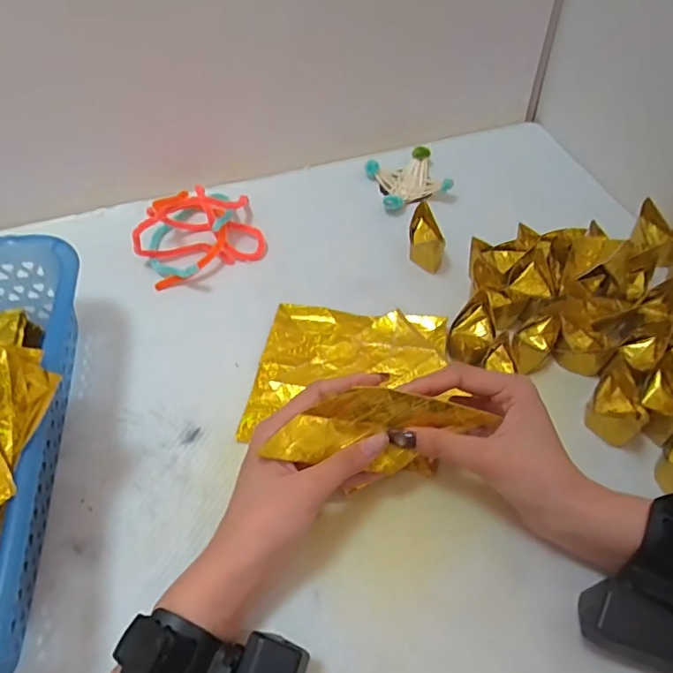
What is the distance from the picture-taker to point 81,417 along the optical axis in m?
0.415

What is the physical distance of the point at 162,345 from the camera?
46.1cm

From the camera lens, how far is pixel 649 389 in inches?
15.62

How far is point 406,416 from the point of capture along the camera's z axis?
13.42 inches

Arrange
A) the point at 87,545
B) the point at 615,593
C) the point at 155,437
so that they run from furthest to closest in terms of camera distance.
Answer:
the point at 155,437
the point at 87,545
the point at 615,593

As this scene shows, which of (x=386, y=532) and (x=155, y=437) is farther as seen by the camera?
(x=155, y=437)

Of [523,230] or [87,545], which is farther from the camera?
[523,230]

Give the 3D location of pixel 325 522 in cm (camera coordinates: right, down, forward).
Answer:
(-0.8, 12.7, 36.1)

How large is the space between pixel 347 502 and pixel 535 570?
0.130m

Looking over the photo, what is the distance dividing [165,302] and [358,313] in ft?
0.584

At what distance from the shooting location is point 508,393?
335mm

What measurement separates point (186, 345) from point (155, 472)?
117 mm

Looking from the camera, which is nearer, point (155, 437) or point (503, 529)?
point (503, 529)

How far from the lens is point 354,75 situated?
2.076 ft

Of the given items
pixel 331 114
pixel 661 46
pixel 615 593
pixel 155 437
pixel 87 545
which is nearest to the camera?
pixel 615 593

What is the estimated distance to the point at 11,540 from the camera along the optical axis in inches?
10.99

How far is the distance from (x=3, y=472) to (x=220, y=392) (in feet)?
0.533

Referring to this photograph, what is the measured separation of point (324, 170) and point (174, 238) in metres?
0.188

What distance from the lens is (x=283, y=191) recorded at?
58.7 centimetres

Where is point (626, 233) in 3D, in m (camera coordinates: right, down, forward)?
(0.292, -0.104, 0.534)

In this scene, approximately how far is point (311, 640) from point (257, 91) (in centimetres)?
58.5

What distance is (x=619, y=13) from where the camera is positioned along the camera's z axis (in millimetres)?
492

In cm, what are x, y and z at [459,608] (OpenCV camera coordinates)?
(7.8, 17.3, 33.7)
